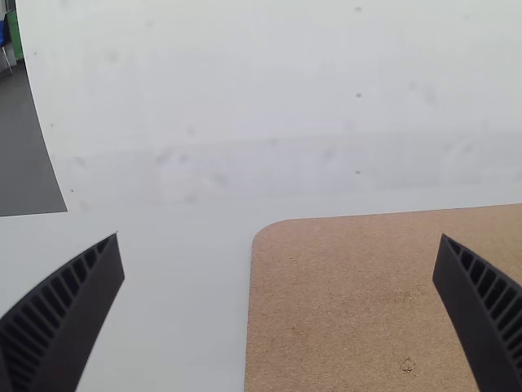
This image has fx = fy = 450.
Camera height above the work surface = 283 millimetres
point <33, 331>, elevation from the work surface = 218 millimetres
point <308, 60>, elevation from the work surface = 73 millimetres
